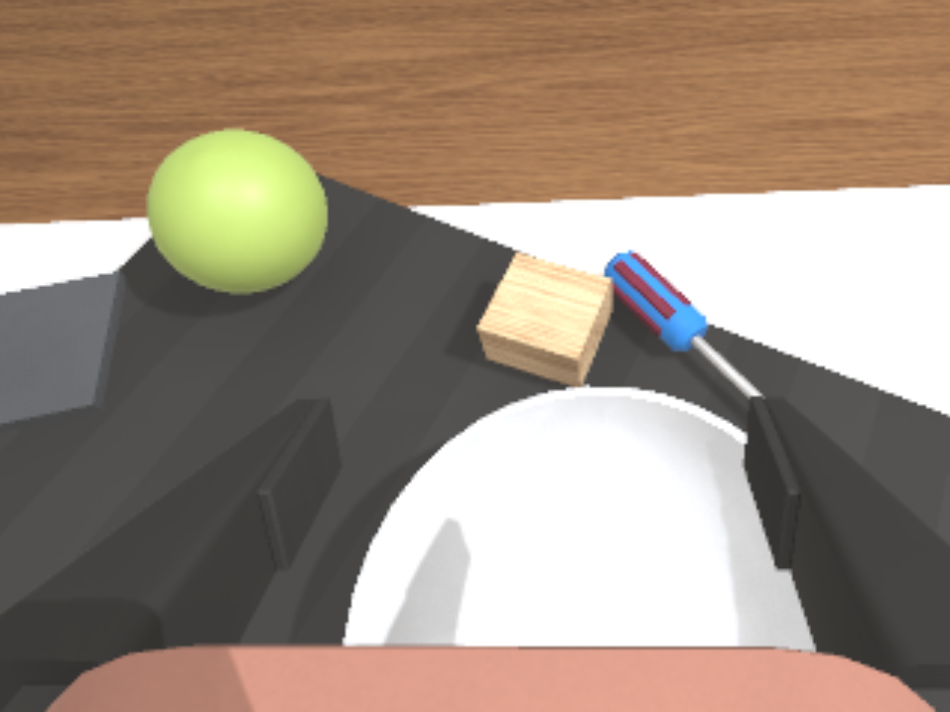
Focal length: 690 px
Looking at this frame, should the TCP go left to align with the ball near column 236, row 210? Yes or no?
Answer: yes
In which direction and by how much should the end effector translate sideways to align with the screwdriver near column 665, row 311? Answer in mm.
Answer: 39 millimetres right
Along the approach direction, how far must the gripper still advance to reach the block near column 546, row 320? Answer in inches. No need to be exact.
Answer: 5 inches
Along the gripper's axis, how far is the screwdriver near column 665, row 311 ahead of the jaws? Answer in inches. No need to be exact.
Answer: 5 inches
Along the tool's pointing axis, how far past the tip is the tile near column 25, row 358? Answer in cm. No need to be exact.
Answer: 13 centimetres
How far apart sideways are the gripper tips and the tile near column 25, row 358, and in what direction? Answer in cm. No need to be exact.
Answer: 22 centimetres left
